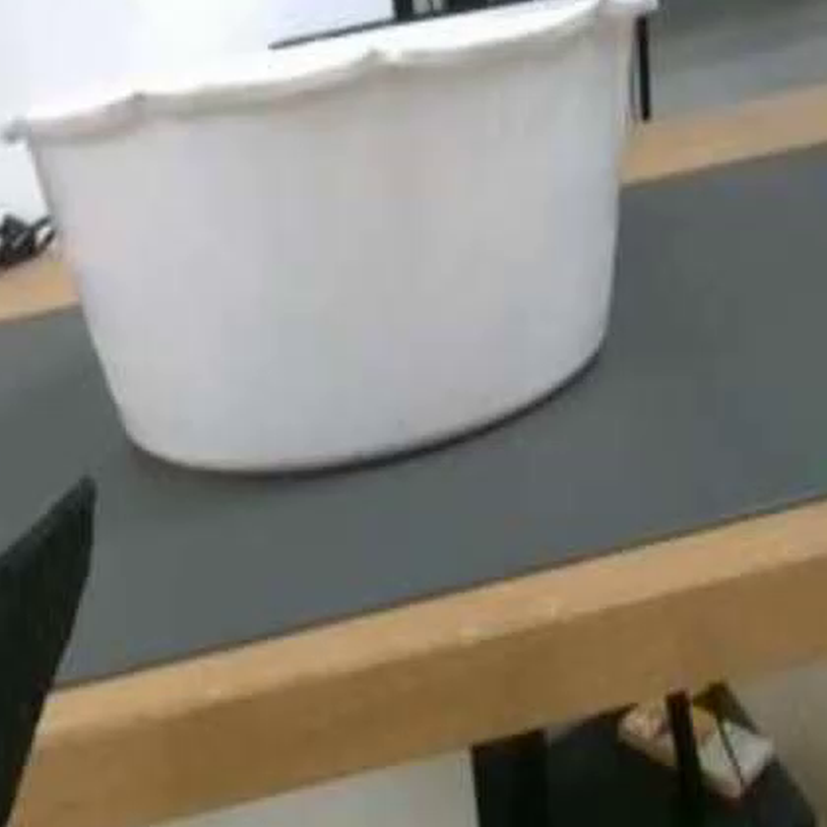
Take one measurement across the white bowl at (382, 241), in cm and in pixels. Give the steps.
Real size ≈ 18.2 cm
Endpoints: (84, 303), (618, 193)
Size in the image = sqrt((618 - 84)^2 + (303 - 193)^2) = 545 px
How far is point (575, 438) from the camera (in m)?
0.308
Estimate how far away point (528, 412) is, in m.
0.332
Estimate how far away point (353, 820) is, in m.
1.059
